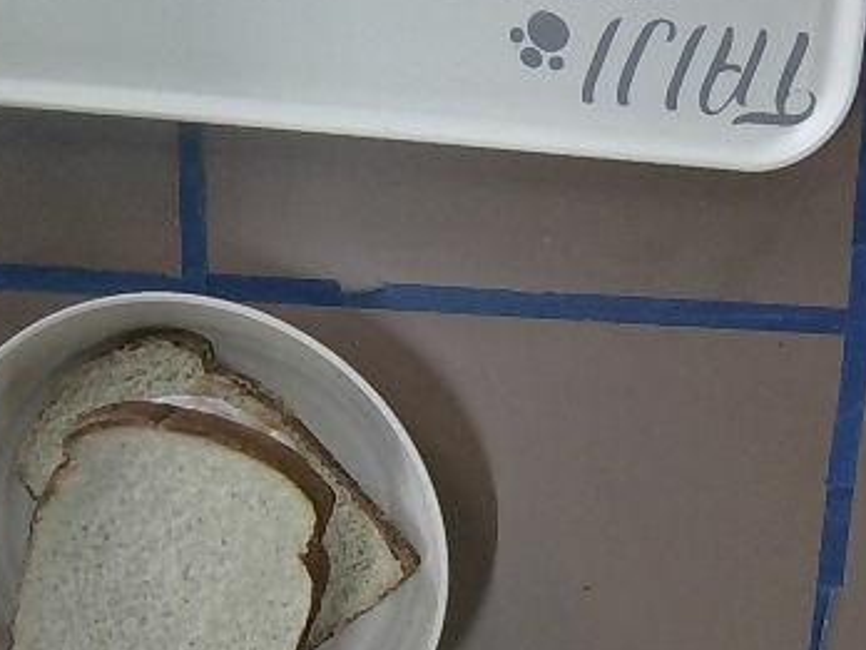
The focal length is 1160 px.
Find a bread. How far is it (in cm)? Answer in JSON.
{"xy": [177, 559], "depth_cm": 41.8}
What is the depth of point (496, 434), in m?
0.439
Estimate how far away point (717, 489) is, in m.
0.436
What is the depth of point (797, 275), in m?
0.417
